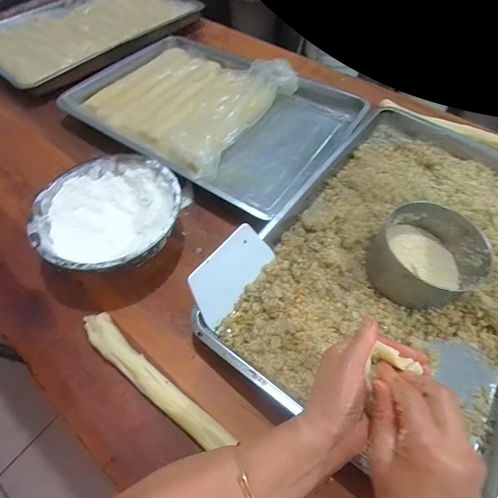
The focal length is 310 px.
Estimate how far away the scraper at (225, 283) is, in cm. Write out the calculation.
Opposite edges: (265, 242), (198, 309)
True size ≈ 13.8 cm
Size in the image = √((265 − 198)² + (309 − 242)²) = 95 px
Depth = focal length × true size ÷ size in the image = 310 × 13.8 ÷ 95 = 45.0 cm
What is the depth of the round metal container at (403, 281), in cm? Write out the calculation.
Opposite edges: (366, 256), (492, 256)
True size ≈ 18.3 cm
Size in the image = 492 − 366 = 126 px
Depth = focal length × true size ÷ size in the image = 310 × 18.3 ÷ 126 = 45.0 cm
